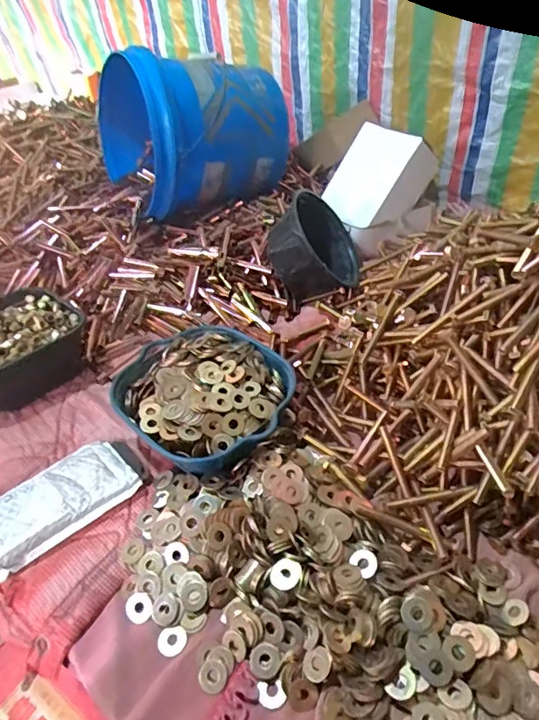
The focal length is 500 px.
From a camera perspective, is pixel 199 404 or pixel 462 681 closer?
pixel 462 681

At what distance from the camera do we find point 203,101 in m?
0.799

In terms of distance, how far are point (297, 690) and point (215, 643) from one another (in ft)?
0.260

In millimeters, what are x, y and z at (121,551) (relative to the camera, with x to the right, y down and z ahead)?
(-148, 191, 496)

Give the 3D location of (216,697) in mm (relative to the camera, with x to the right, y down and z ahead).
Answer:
(-43, 276, 407)

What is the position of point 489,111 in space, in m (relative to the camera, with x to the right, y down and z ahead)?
(0.402, -0.453, 0.908)

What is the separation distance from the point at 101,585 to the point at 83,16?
5.642 ft

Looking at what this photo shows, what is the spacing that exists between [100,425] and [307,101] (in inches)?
35.92

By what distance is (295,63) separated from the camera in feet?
3.642

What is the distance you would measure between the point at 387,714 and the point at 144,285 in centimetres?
63.0

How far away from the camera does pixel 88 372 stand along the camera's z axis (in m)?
0.690

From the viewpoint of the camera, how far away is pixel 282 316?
77.1 cm

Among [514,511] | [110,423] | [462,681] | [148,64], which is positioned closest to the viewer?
[462,681]

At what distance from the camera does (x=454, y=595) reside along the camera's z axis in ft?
1.421

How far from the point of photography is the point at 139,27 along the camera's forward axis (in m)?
1.388

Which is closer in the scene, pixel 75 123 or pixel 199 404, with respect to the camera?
pixel 199 404

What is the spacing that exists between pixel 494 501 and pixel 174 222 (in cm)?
66.2

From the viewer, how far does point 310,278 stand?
79.4 centimetres

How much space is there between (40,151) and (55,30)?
0.847m

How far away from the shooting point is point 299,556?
45.6 cm

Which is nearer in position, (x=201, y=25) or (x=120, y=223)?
(x=120, y=223)

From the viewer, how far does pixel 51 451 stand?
0.580m

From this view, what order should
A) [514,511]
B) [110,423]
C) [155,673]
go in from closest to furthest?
1. [155,673]
2. [514,511]
3. [110,423]
